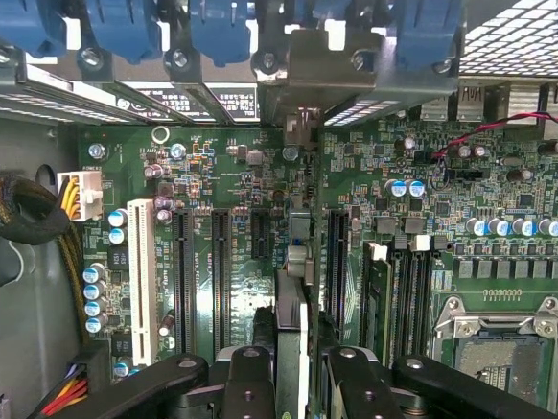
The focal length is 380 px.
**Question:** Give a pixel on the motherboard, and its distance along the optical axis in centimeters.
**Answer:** (505, 212), 21 centimeters

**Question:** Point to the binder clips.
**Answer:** not in frame

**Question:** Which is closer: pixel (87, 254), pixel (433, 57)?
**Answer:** pixel (433, 57)

